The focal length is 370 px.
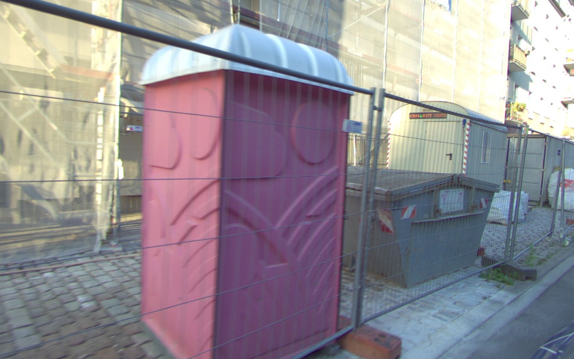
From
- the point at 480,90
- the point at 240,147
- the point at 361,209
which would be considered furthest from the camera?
the point at 480,90

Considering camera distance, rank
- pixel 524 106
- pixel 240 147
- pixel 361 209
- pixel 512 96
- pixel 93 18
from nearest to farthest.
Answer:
pixel 93 18 → pixel 240 147 → pixel 361 209 → pixel 512 96 → pixel 524 106

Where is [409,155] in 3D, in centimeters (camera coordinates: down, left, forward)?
(-65, -337, 1054)

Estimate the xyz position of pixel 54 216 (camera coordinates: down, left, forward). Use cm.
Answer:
(46, 306, 462)

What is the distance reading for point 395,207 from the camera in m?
4.16

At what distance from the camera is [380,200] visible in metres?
4.15

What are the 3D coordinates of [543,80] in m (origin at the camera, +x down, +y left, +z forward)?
(-8.06, -21.38, 32.58)

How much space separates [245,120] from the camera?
2163 millimetres

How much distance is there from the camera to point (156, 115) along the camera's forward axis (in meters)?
2.78

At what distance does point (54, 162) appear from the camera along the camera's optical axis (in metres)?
4.58

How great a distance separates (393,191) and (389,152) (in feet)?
23.8

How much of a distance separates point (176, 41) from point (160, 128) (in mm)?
1209

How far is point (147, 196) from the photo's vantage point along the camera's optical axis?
289cm

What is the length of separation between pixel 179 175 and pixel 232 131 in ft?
1.68

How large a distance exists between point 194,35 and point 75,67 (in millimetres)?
4097

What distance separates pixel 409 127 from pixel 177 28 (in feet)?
32.6

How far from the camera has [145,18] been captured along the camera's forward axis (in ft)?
4.19

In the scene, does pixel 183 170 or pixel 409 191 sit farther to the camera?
pixel 409 191

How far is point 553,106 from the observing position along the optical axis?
35.3 metres

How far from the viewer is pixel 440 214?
465 centimetres

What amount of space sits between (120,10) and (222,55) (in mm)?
675

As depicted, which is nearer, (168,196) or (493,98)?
(168,196)

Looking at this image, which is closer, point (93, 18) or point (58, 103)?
point (93, 18)
